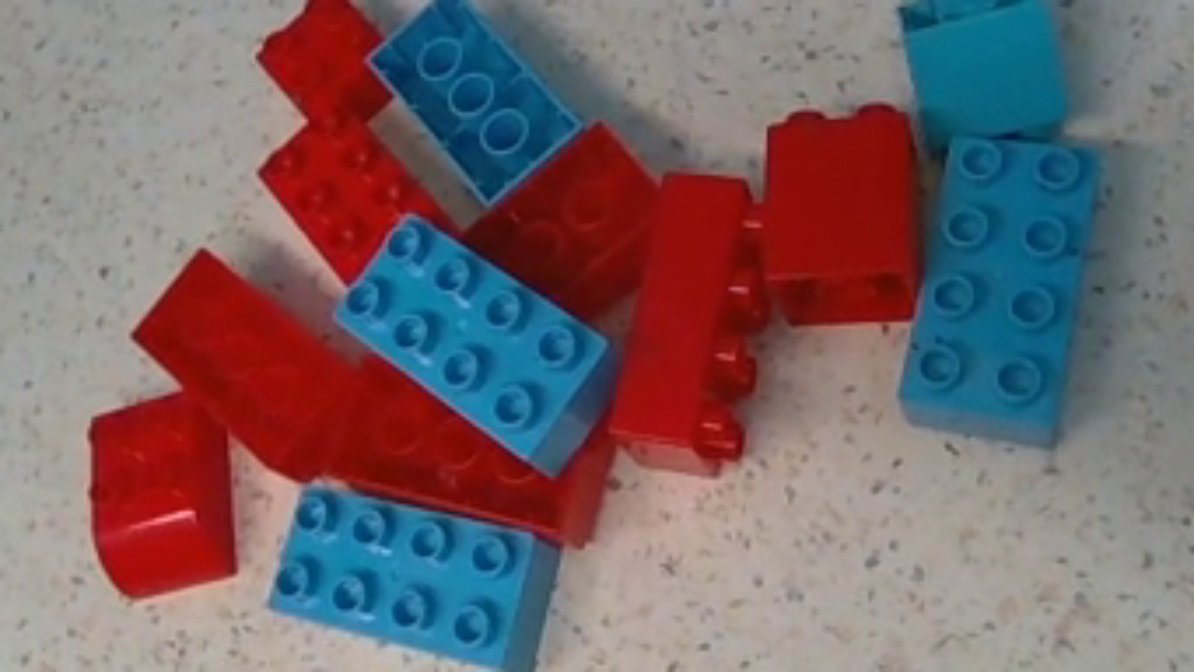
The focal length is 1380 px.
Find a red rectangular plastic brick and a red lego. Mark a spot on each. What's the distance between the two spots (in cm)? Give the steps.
Red rectangular plastic brick: at (236, 348), depth ~ 35.8 cm
Red lego: at (842, 257), depth ~ 29.6 cm
Offset in the image plane ~ 14.5 cm
Depth offset = 35.8 - 29.6 = 6.2 cm
Straight-line distance = sqrt(offset in the image plane**2 + depth offset**2) = sqrt(14.5**2 + 6.2**2) = 15.8 cm
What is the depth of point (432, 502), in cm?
32.1
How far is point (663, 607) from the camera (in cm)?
31.4
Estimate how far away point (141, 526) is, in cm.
35.2
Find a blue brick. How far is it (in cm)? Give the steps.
Position in the image: (999, 309)
Opposite edges: (976, 432), (1022, 145)
Apparent span = sqrt((1022 - 976)**2 + (432 - 145)**2) = 291 px
Physical span ~ 6.5 cm
Distance = focal length * physical span / apparent span = 1380 * 6.5 / 291 = 30.8 cm
